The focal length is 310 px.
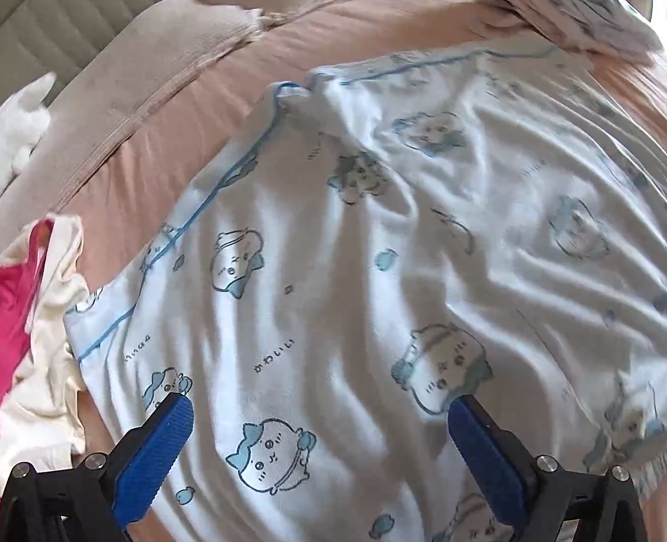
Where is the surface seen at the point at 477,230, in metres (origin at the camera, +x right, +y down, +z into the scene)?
(0.065, -0.020, 0.128)

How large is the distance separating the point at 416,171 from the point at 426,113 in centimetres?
5.2

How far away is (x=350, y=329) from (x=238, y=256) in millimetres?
71

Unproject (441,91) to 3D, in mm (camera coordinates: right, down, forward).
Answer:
(73, -123, 174)

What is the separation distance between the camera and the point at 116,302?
0.166 meters

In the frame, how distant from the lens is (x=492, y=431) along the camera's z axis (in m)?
0.079

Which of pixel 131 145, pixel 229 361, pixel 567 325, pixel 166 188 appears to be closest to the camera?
pixel 567 325

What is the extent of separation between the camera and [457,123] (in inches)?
6.25

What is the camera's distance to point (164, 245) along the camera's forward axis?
17.3 centimetres

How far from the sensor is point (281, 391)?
0.121 meters

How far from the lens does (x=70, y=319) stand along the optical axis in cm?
15.9

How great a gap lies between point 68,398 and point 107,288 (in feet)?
0.282

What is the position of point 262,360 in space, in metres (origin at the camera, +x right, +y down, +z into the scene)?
(-0.031, 0.039, 0.130)

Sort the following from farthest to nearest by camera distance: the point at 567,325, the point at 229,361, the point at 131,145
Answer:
1. the point at 131,145
2. the point at 229,361
3. the point at 567,325

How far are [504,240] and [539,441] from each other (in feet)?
0.282

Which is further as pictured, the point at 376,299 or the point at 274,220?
the point at 274,220

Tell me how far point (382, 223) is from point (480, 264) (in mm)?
48

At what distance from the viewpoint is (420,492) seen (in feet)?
0.299

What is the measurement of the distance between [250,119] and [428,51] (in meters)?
0.157

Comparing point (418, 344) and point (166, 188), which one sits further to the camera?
point (166, 188)

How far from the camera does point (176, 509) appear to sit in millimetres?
103

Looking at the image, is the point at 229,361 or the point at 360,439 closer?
the point at 360,439

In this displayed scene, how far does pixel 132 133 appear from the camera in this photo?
0.900ft
